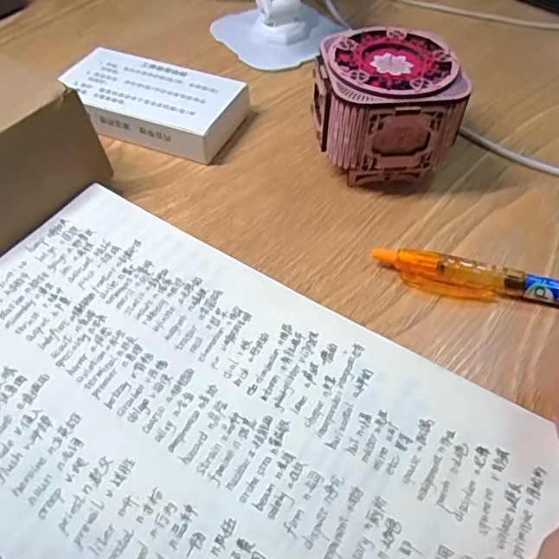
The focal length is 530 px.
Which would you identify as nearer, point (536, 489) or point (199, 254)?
point (536, 489)

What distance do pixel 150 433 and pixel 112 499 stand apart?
0.02 meters

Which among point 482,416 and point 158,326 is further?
point 158,326

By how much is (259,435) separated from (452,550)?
0.235 feet

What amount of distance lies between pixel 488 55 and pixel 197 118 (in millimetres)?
224

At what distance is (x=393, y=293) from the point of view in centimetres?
23.9

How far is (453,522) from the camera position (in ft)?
0.56

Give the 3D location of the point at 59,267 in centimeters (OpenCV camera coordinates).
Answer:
(-9.6, -0.5, 23.1)

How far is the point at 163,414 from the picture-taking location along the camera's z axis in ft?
0.63

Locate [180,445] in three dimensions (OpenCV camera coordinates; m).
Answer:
(-0.034, 0.058, 0.185)

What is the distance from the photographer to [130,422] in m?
0.19

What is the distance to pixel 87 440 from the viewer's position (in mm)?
185

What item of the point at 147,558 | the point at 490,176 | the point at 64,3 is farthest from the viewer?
the point at 64,3

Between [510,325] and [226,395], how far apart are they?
0.13 meters

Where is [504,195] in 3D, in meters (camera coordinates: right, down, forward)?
(0.120, -0.044, 0.283)

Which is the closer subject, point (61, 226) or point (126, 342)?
point (126, 342)

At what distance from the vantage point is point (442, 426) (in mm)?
190

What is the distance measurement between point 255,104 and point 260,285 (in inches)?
6.11

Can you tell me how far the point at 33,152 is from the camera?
9.23 inches

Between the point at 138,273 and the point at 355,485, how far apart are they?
0.409ft

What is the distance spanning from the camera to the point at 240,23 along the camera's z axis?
1.305 feet

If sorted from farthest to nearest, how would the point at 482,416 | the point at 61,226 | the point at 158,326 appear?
1. the point at 61,226
2. the point at 158,326
3. the point at 482,416

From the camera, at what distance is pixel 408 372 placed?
0.20 metres
